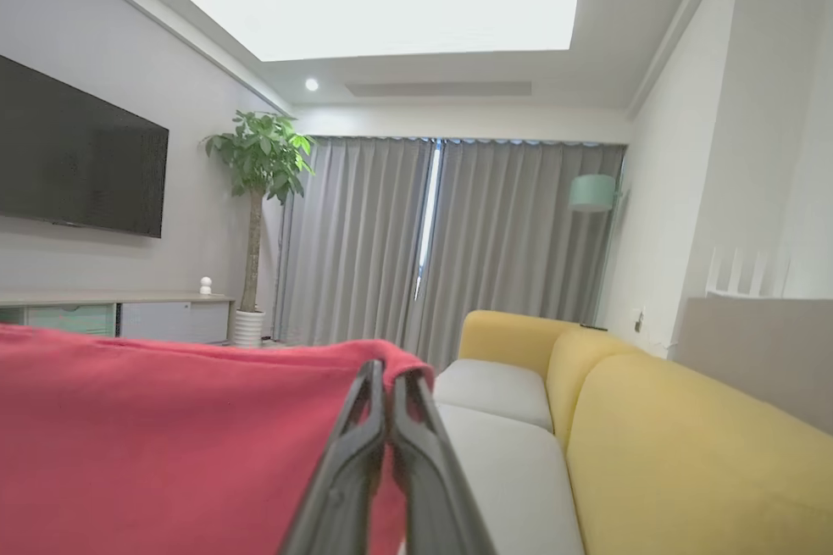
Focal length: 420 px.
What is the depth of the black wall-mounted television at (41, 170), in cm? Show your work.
True span ≈ 70.8 cm
Opposite edges: (34, 221), (56, 80)
Span in the image = √((56 - 34)² + (221 - 80)²) = 143 px
Depth = focal length · true span / span in the image = 420 · 70.8 / 143 = 207.9 cm
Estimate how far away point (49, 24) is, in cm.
194.2
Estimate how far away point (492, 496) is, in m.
0.90
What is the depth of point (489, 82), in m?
3.09
